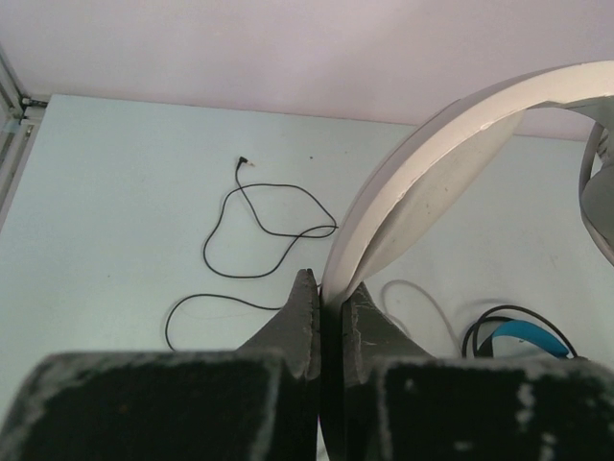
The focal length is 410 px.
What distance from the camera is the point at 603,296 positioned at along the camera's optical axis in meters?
0.68

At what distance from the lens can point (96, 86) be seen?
724 millimetres

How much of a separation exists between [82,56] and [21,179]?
0.21 meters

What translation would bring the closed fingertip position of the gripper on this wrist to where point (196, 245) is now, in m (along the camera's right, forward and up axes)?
(-0.169, 0.463, -0.004)

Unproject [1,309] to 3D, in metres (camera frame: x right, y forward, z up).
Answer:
(-0.369, 0.527, -0.096)

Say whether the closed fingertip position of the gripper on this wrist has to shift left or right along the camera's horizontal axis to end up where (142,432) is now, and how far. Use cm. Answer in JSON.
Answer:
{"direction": "left", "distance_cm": 2.2}

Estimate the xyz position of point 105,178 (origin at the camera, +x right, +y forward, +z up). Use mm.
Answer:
(-304, 649, 79)

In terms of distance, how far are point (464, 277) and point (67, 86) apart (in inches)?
28.80

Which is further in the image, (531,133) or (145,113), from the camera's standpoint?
(531,133)

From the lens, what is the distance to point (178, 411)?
1.29 inches

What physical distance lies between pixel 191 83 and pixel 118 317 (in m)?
0.41

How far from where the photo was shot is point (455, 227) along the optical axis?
2.311ft

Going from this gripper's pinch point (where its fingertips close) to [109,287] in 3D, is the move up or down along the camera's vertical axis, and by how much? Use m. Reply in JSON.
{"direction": "down", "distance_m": 0.057}

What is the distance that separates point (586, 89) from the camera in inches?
4.02

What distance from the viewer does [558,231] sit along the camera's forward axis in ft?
2.42

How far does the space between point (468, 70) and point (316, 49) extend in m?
0.28

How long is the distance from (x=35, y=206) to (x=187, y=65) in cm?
31.4

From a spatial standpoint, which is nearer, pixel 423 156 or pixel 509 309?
pixel 423 156

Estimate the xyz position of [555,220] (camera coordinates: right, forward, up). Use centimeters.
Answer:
(47.9, 75.2, 1.9)

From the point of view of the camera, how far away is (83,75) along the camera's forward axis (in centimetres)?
70.4

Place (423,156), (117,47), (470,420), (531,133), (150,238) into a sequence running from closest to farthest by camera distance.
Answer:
(470,420), (423,156), (150,238), (117,47), (531,133)

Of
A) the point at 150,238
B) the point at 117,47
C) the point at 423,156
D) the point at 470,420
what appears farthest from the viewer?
the point at 117,47

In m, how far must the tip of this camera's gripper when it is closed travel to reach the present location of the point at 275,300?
0.45

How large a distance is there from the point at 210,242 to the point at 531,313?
0.51 m

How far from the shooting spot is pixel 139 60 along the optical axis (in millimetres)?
685

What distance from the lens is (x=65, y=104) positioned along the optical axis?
71.4 cm

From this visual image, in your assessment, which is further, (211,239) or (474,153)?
(211,239)
